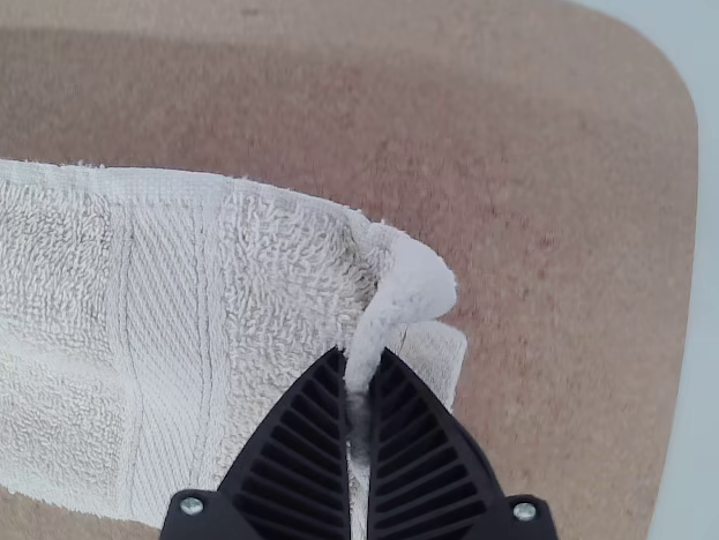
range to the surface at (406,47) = 8.3 inches.
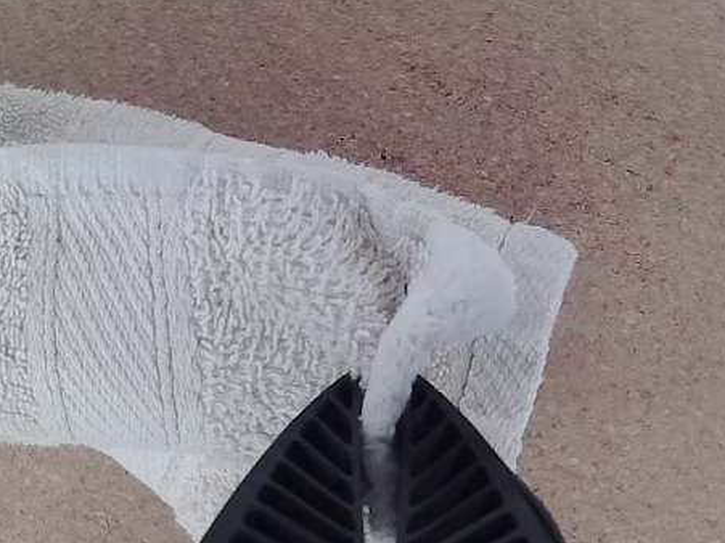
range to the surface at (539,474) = 8.2 inches.
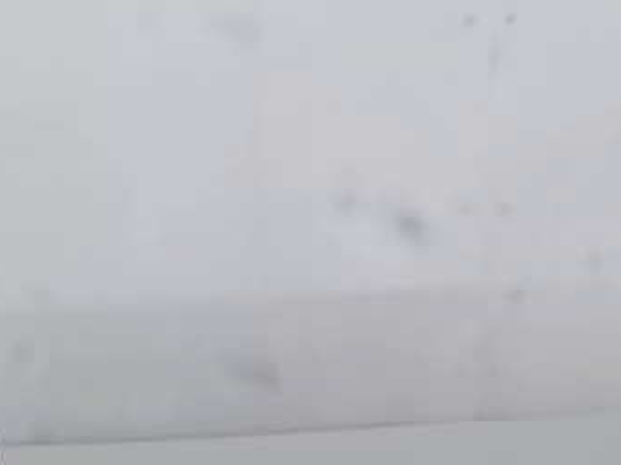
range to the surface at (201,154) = 29.0 inches.
